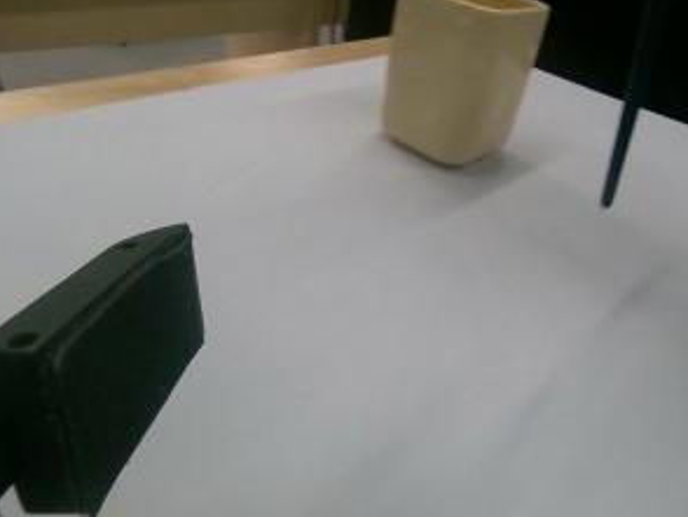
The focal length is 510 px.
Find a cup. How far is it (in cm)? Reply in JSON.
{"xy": [464, 66], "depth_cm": 32.4}
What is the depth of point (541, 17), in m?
0.338
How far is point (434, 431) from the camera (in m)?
0.195
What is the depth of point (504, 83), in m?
0.339
